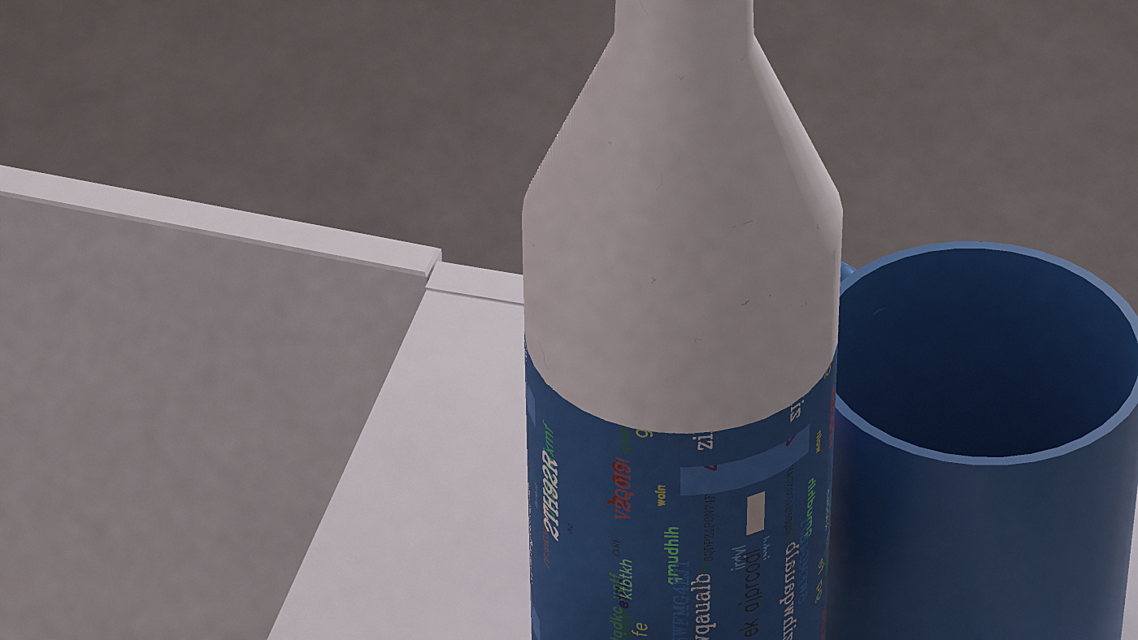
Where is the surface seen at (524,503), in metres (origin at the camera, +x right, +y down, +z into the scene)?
(-0.013, 0.052, 1.154)

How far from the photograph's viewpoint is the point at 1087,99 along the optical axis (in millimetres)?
3012

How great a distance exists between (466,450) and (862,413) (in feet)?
0.417

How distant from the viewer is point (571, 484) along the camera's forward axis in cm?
97.8

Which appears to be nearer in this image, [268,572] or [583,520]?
[583,520]

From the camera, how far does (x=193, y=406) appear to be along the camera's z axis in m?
1.299

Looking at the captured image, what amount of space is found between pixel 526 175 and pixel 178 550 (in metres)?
1.619

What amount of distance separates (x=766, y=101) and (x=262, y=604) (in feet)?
1.548

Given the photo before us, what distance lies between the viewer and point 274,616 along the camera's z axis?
1.352 metres

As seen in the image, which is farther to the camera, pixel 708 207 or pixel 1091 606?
pixel 1091 606

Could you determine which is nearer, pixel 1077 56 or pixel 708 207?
pixel 708 207

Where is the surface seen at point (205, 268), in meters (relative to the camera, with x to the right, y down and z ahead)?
(-0.113, -0.016, 1.258)

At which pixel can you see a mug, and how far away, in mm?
(982,391), 1116 mm

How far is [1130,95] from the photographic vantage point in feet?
9.893

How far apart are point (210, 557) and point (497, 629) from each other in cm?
24.7

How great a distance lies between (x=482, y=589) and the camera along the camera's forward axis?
3.700 ft

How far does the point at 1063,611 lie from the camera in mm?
1060

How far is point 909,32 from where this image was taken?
307.8cm
